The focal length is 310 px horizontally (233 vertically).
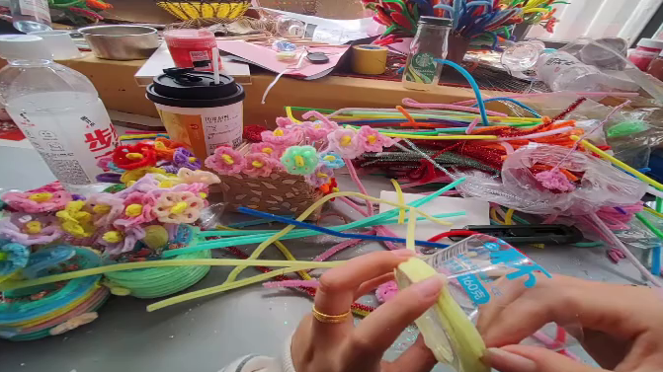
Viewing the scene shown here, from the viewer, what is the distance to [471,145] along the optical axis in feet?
1.282

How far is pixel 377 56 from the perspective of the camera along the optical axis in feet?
1.590

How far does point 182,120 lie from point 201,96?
0.123ft

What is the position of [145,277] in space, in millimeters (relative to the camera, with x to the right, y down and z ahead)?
(-138, 90, 267)

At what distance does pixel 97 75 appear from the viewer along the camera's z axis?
0.591m

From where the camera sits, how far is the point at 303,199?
1.137 ft

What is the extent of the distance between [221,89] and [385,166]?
27.1 cm

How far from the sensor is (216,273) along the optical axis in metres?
0.313

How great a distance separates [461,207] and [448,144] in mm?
113

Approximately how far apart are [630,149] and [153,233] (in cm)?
60.4

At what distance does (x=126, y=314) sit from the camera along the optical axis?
0.281m

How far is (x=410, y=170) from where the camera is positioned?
0.455 metres

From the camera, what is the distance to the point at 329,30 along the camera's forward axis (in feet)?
2.280

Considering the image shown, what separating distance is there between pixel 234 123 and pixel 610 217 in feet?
1.502

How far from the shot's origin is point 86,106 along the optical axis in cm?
29.2

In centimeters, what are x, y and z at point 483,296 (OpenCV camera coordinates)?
(6.4, 6.0, 13.2)

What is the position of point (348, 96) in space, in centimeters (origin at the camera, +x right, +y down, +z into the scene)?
(2.7, -18.0, 45.2)

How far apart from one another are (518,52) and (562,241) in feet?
1.826
